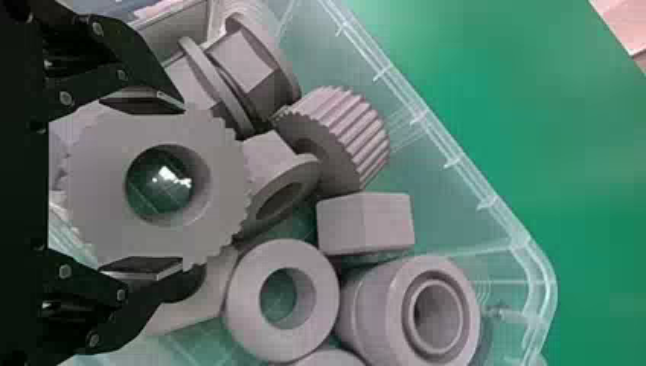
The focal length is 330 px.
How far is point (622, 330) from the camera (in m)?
0.521
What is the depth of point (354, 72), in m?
0.286
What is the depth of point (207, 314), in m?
0.246
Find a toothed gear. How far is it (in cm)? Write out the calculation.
Pixel: (331, 125)
Edges: (308, 93), (369, 181)
Size in pixels = √((369 - 308)² + (181 - 93)²) = 107 px
Physical size ≈ 9.4 cm
Depth = focal length × physical size / size in pixels = 330 × 9.4 / 107 = 29.0 cm
